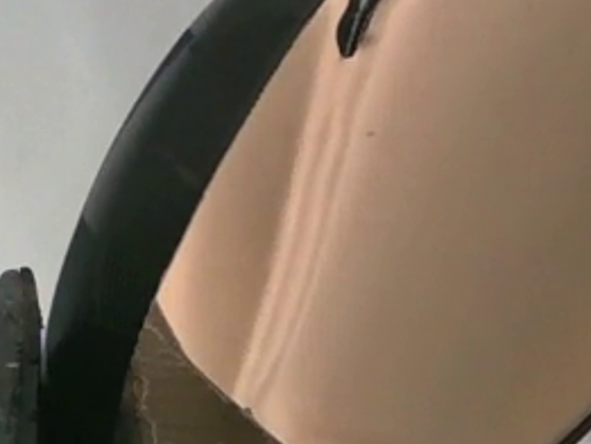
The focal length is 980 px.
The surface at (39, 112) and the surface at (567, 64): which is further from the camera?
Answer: surface at (39, 112)
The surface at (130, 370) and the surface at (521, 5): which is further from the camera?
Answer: surface at (521, 5)
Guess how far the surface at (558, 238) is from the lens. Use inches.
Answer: 6.2
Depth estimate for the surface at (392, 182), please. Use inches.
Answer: 5.8
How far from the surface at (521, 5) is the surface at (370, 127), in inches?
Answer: 1.0
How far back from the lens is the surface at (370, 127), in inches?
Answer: 5.6
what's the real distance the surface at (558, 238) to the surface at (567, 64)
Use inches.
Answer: 1.2
